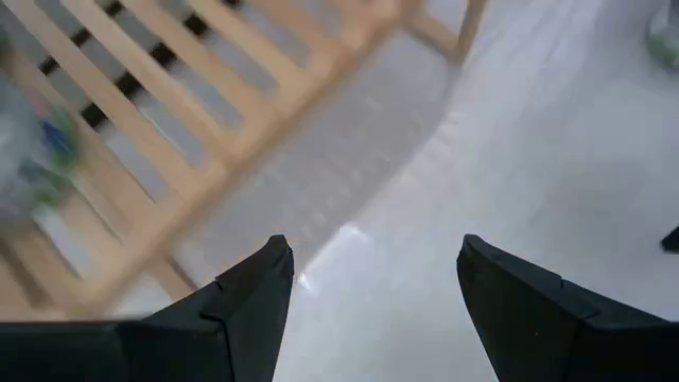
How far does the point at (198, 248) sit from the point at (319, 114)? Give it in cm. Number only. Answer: 18.8
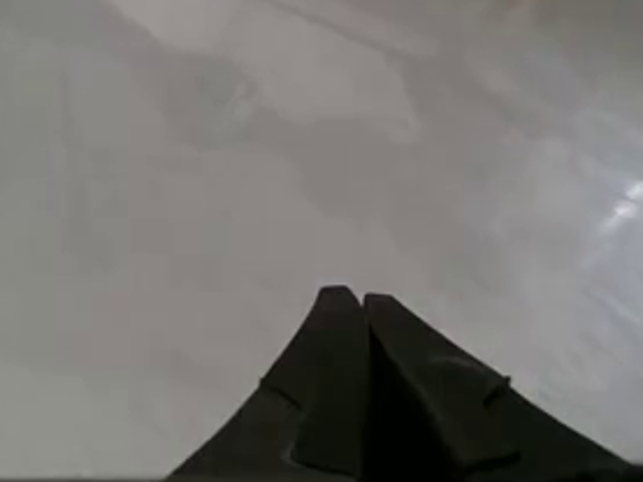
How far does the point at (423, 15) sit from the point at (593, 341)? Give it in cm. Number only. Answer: 13.5
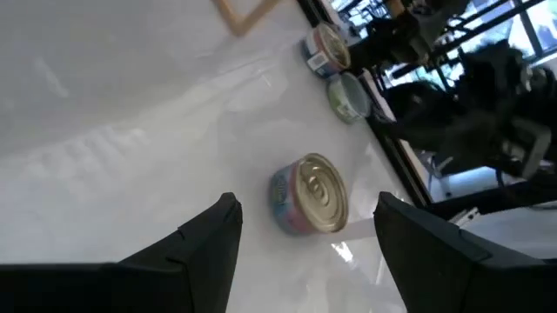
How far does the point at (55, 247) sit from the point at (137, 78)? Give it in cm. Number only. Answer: 13.8
